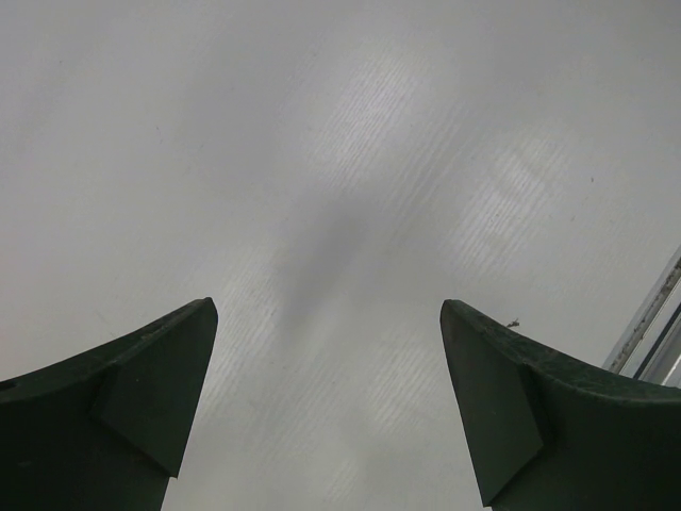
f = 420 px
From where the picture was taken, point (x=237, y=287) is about 277 millimeters away.
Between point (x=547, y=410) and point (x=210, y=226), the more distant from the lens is point (x=210, y=226).
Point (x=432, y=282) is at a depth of 281 millimeters.
